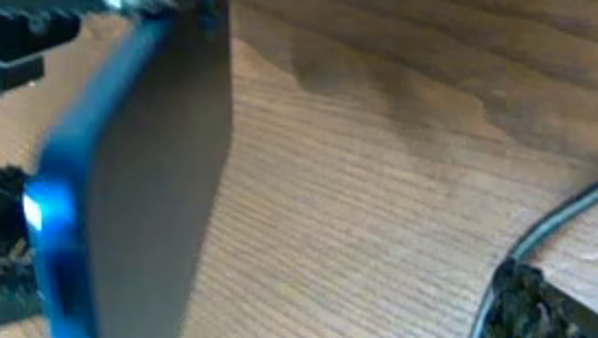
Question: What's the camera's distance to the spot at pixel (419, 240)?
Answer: ~0.248 m

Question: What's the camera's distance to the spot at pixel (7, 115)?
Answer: ~0.446 m

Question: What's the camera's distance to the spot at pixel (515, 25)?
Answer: ~0.229 m

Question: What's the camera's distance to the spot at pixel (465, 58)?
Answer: ~0.240 m

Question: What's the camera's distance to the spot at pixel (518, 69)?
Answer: ~0.229 m

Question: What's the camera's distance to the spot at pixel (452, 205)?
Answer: ~0.241 m

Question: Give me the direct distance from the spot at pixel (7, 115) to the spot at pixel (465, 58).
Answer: ~0.320 m

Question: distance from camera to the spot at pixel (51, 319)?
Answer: ~0.107 m

